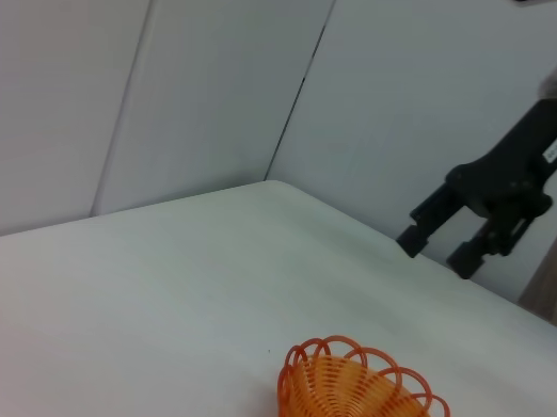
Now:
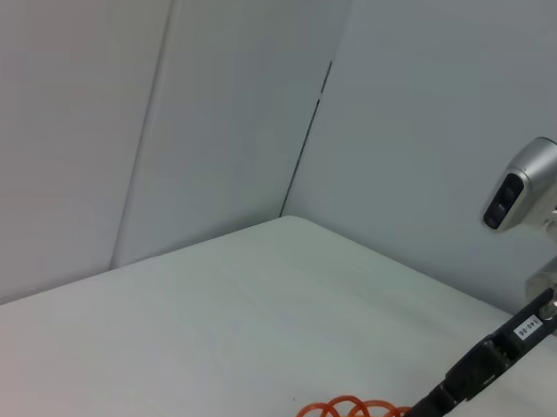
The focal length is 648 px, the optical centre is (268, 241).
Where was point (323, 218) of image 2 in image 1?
[307, 185]
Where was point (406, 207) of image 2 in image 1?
[389, 178]
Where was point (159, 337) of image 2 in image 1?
[138, 283]
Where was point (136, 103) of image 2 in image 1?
[124, 48]
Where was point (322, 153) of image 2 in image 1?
[309, 120]
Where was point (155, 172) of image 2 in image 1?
[141, 122]
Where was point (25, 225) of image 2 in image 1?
[7, 162]
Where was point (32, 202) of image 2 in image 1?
[15, 138]
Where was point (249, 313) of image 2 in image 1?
[228, 267]
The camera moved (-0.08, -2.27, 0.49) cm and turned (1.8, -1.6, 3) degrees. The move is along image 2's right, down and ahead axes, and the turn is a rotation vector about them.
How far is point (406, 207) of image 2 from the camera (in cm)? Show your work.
Match in image 1: (389, 178)
Lens distortion: small
Corrected for the turn = (389, 178) rotated by (-1.8, 1.6, -3) degrees = (405, 191)
Shift in y = 191 - 207 = -16 px
Pixels from centre = 191 - 241 = -50 px
Depth = (focal length · move down - pixels from centre · move ahead) / shift = (648 · (-2.27) - (-50) · 0.49) / (-16) = (-1470.96 - (-24.5)) / (-16) = -1446.46 / (-16) = 90.4 cm
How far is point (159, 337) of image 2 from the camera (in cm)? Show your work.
Match in image 1: (138, 283)
Lens distortion: small
Corrected for the turn = (138, 283) rotated by (-1.8, 1.6, -3) degrees = (159, 309)
Shift in y = 309 - 337 = -28 px
Pixels from centre = 309 - 241 = 68 px
Depth = (focal length · move down - pixels from centre · move ahead) / shift = (648 · (-2.27) - 68 · 0.49) / (-28) = (-1470.96 - 33.32) / (-28) = -1504.28 / (-28) = 53.7 cm
